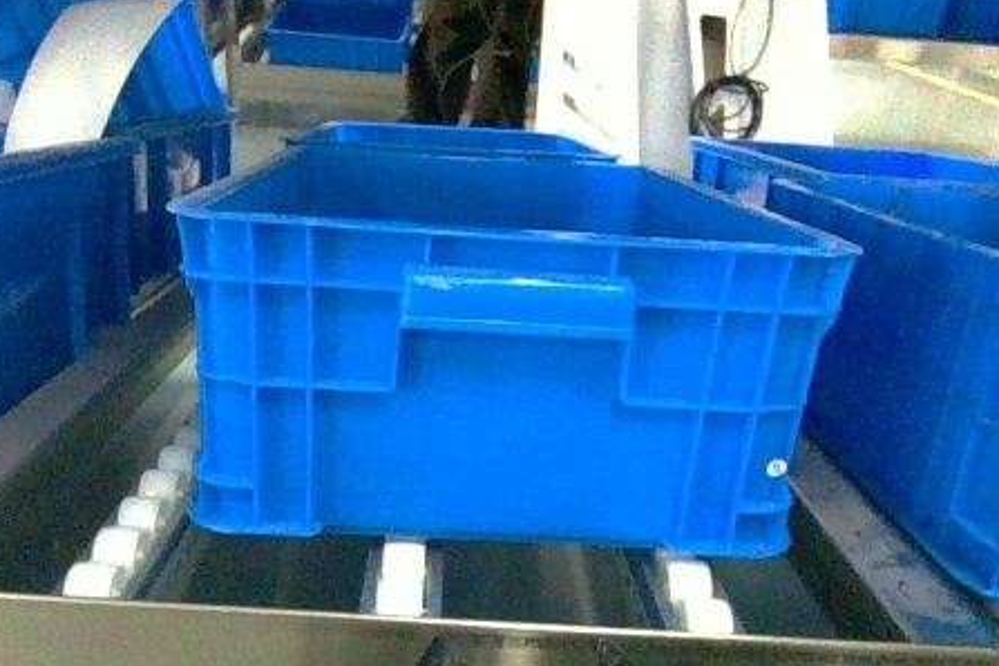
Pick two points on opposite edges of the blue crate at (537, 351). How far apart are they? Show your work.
Physical span ≈ 28.8 cm
Endpoints: (200, 336), (812, 364)
Span in the image = √((812 - 200)² + (364 - 336)²) = 613 px
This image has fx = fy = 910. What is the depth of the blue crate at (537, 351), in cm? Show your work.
Depth = focal length × physical span / span in the image = 910 × 28.8 / 613 = 42.8 cm
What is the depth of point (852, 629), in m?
0.43
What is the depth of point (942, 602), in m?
0.41
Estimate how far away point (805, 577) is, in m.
0.48
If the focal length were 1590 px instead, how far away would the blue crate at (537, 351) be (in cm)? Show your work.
Depth = focal length × physical span / span in the image = 1590 × 28.8 / 613 = 74.7 cm
